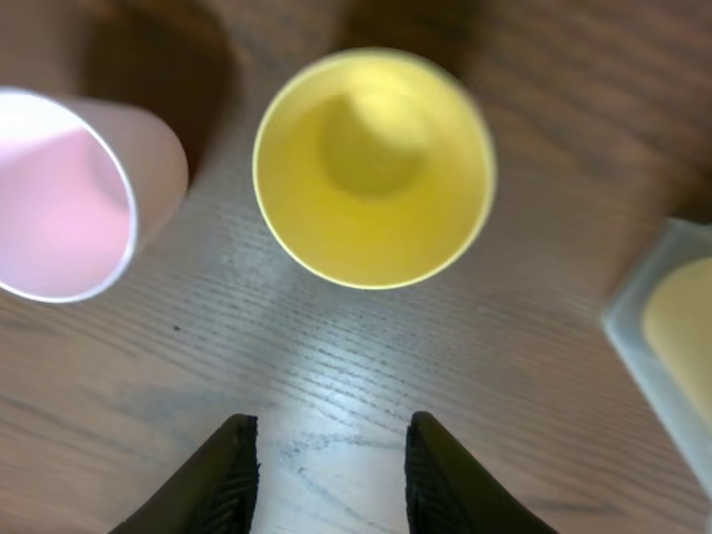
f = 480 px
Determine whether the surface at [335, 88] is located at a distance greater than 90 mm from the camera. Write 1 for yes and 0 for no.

1

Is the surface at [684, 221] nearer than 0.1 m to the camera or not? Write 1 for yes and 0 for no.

0

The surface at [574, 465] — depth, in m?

roughly 0.297 m

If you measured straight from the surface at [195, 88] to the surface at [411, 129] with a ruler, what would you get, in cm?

roughly 10.5 cm

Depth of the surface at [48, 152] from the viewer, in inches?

roughly 8.2 in

